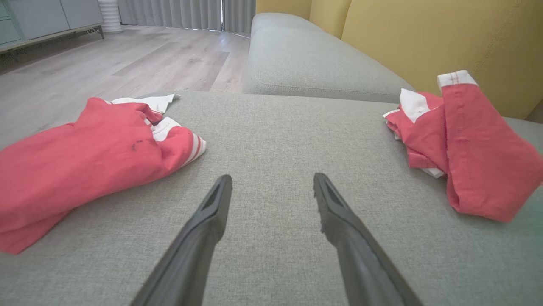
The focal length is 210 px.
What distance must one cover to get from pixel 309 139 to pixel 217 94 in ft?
0.76

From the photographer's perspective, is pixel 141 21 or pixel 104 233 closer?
pixel 104 233

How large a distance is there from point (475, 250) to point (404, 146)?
0.483 ft

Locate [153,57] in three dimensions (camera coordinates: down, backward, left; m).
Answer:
(-0.931, -1.808, 1.051)

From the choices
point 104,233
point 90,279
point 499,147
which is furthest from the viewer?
point 499,147

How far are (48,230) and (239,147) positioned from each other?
192mm

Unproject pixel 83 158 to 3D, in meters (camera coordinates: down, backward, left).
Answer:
(-0.003, -0.167, 0.157)

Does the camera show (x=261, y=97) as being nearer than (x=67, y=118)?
Yes

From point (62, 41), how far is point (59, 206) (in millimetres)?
3118

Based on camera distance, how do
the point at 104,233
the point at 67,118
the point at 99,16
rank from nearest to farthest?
the point at 104,233, the point at 67,118, the point at 99,16

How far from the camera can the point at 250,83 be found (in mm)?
624

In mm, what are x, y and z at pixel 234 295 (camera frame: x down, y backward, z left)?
(94, -144, 26)

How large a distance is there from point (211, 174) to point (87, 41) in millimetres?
2982

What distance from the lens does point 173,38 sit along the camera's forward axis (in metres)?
2.53

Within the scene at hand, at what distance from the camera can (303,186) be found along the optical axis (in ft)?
0.71

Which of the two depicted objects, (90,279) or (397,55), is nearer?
(90,279)

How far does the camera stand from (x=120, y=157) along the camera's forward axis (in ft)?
0.57

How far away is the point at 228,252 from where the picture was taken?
164 millimetres

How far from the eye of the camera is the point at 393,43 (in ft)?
2.79

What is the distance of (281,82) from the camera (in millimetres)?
586

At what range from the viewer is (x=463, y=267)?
16.6 cm

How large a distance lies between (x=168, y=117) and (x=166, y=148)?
11.4 cm

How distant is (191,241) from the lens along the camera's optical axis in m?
0.07
